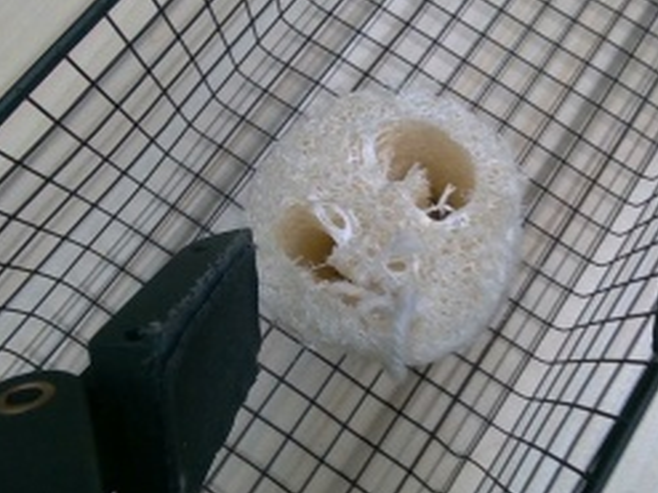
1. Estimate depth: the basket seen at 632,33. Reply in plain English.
Close to 226 mm.
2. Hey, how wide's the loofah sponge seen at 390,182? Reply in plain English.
Roughly 55 mm.
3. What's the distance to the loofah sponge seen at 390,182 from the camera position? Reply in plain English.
Maybe 123 mm.
